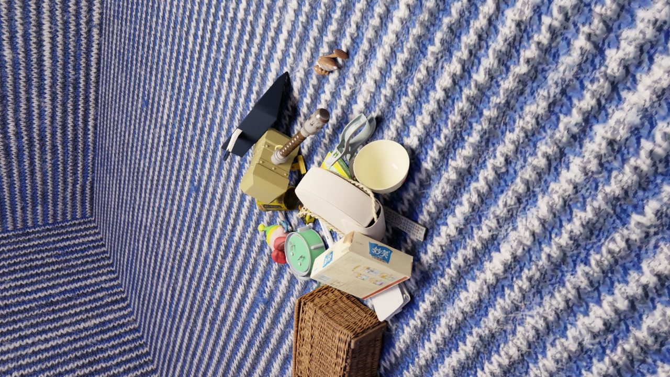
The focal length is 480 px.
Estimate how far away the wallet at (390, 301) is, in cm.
112.2
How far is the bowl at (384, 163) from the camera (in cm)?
103.4
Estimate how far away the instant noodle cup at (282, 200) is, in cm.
137.6
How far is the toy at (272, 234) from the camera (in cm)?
142.9
